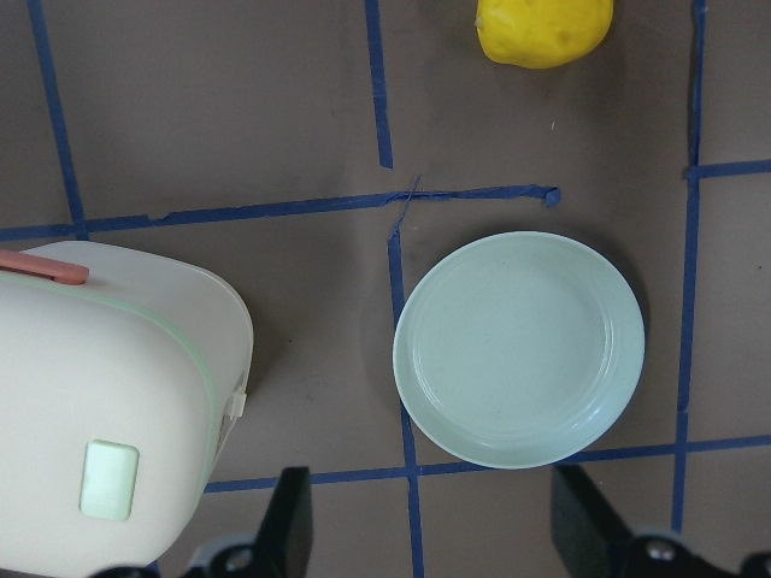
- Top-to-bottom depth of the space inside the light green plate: 1.6 cm
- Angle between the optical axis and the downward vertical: 14°
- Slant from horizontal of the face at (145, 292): 86°
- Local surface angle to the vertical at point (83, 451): 87°
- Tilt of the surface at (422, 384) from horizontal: 22°
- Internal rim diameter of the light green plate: 18.9 cm
